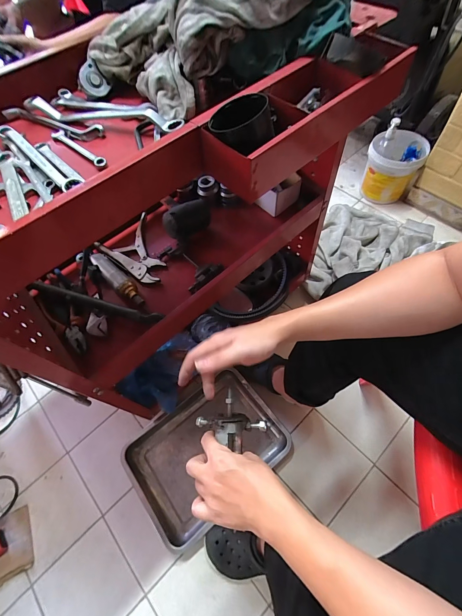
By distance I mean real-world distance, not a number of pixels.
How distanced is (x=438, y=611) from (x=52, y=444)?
899 millimetres

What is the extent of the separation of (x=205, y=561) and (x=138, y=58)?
3.245ft

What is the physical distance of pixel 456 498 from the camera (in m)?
0.390

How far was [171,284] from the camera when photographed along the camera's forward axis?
2.065ft

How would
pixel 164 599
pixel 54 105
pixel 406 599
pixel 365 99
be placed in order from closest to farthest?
pixel 406 599 < pixel 365 99 < pixel 54 105 < pixel 164 599

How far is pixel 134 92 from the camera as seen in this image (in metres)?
0.433

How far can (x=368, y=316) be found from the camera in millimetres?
346

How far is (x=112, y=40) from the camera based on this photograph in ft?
1.347

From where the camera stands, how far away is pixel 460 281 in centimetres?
30.8

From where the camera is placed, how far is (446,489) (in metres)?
0.398

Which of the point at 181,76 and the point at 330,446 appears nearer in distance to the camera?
the point at 181,76

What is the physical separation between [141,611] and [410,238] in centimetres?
128.6

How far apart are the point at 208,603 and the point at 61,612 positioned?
1.092 feet

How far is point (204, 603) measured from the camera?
2.096ft

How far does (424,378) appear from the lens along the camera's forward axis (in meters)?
0.367

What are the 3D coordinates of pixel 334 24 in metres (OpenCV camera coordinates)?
(0.121, -0.330, 0.333)

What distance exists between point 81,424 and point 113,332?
0.438 metres

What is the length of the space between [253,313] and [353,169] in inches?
34.11

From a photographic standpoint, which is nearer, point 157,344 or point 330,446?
point 157,344

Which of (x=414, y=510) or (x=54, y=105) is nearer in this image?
(x=54, y=105)

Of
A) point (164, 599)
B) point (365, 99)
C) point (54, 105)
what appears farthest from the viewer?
point (164, 599)

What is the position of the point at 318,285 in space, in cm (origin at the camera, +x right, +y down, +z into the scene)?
(28.8, -7.3, 93.7)

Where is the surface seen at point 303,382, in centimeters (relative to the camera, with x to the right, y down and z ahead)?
(15.8, 16.1, 62.1)
